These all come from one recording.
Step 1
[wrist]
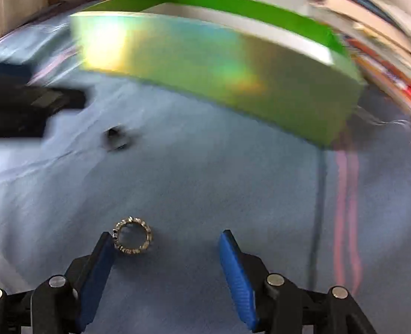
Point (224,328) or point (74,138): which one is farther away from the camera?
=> Point (74,138)
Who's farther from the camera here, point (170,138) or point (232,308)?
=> Point (170,138)
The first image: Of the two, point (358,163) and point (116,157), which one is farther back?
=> Point (358,163)
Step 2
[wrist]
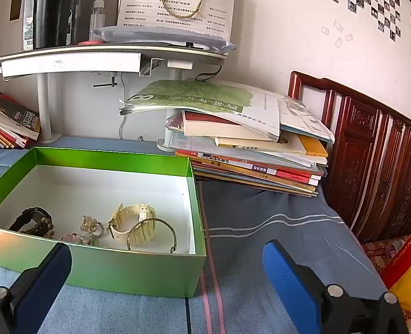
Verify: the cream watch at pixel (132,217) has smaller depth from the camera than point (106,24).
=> Yes
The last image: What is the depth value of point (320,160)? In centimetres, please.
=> 41.8 cm
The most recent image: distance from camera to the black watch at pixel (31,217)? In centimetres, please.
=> 24.8 cm
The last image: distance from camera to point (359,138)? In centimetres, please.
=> 68.9 cm
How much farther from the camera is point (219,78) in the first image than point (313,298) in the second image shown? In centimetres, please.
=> 12.1 cm
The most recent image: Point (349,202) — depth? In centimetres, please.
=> 77.4 cm
